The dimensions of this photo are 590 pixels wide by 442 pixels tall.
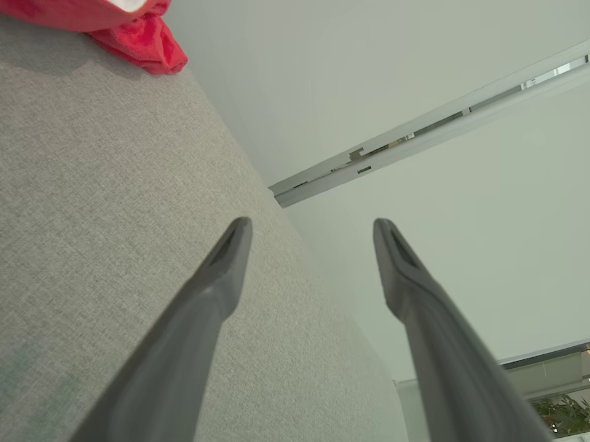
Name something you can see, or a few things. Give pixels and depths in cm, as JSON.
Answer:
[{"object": "garment", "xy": [140, 42], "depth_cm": 23.8}]

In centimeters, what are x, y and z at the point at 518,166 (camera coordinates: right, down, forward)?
(53.1, -12.9, 68.1)

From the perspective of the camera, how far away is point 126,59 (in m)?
0.262

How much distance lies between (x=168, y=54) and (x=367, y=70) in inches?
17.79

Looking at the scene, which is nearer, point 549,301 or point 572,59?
point 572,59

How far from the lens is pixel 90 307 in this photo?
0.170 metres

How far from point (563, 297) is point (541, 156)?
0.503 meters

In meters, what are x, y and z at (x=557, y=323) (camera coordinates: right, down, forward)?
(0.851, 0.334, 0.926)

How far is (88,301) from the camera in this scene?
17.0 centimetres

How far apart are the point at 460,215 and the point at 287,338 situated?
0.629 m

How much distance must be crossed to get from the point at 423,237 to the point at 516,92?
1.309 ft

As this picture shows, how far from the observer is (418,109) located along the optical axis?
2.093 ft

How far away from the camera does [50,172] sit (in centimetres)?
17.3

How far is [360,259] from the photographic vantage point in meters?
0.875

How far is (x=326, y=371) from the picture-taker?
395mm

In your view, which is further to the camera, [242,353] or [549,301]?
[549,301]

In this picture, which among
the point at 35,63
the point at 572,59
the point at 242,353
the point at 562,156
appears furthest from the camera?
the point at 562,156

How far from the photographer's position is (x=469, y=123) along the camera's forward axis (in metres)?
0.641
